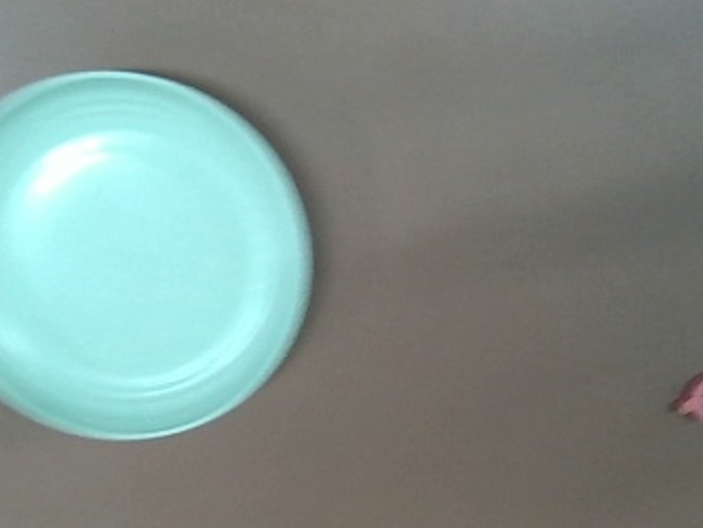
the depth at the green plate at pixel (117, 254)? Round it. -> Around 45 cm.
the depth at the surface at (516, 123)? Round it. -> Around 46 cm.
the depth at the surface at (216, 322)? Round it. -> Around 46 cm.
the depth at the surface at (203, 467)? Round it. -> Around 49 cm.
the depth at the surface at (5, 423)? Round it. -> Around 47 cm.
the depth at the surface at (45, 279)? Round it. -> Around 45 cm.
